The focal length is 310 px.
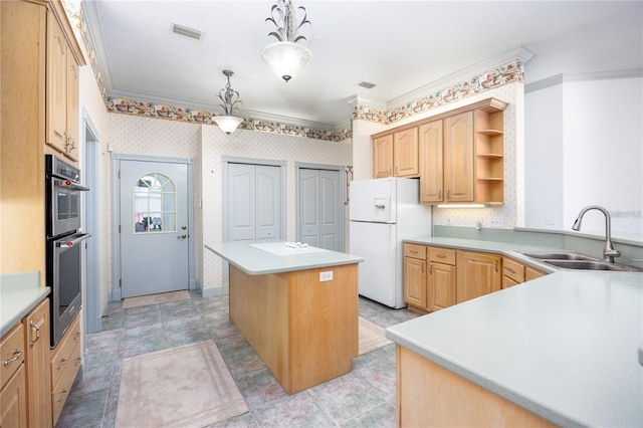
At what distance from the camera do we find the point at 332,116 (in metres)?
5.43

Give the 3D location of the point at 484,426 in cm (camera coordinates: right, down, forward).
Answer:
(38, 50, 73)

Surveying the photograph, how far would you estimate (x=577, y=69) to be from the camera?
354 centimetres

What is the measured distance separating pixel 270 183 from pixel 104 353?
3.09 metres

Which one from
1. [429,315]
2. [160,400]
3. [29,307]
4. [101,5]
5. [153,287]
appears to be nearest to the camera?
[429,315]

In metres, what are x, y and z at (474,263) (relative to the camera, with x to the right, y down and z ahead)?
(1.50, 0.49, 3.01)

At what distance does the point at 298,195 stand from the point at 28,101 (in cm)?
392

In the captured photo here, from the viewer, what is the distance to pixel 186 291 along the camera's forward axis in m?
4.60

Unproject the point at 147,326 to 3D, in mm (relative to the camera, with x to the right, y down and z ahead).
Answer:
(-1878, 1207, 3314)

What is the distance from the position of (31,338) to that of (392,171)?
3.74 m

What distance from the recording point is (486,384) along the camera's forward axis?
0.68 m

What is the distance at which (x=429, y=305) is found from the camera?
11.3 feet

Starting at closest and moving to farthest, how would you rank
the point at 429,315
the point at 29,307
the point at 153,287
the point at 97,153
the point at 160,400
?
the point at 429,315 → the point at 29,307 → the point at 160,400 → the point at 97,153 → the point at 153,287

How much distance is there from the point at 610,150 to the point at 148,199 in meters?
6.01

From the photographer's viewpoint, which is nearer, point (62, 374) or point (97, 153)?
point (62, 374)

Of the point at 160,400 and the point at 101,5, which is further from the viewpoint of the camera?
the point at 101,5

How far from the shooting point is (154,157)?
4387mm

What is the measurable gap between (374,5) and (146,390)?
3343mm

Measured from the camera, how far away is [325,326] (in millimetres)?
2229

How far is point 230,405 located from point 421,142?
3.31 m

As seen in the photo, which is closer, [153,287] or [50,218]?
[50,218]

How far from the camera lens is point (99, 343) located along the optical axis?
2885 millimetres

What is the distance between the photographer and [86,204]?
3.12 m
